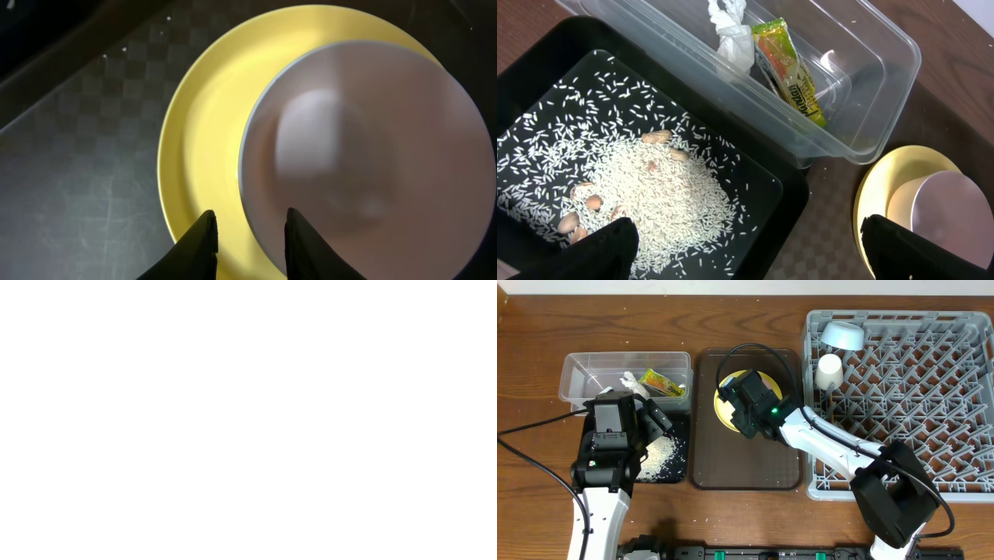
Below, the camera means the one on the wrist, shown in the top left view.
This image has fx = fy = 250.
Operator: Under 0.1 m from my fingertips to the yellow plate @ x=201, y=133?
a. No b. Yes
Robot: b
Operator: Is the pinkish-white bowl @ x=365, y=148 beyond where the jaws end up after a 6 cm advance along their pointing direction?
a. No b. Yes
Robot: a
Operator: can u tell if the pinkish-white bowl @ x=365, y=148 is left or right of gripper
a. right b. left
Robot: a
